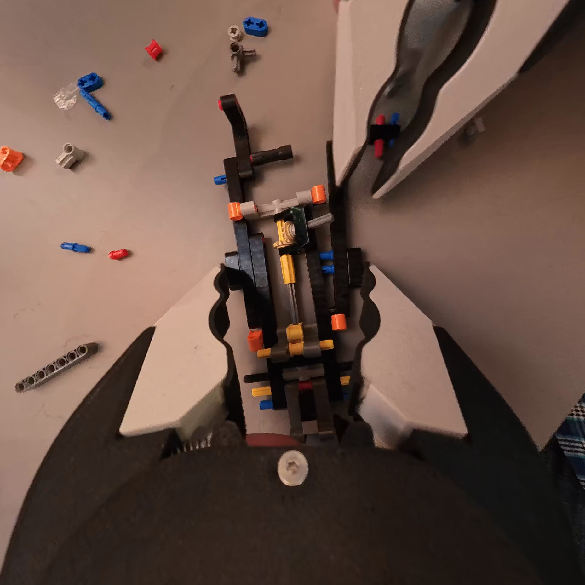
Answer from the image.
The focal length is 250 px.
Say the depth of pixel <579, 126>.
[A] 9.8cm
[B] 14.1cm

[B] 14.1cm

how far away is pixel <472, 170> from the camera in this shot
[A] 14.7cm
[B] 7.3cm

[A] 14.7cm

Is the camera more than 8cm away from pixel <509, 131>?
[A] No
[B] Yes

[B] Yes

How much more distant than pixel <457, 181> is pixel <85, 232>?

2.3cm

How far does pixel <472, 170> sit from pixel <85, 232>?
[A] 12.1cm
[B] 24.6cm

[B] 24.6cm

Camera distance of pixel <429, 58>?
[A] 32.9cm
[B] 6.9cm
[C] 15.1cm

[C] 15.1cm

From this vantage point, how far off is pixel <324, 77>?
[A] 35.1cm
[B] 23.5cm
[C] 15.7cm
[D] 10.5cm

[C] 15.7cm

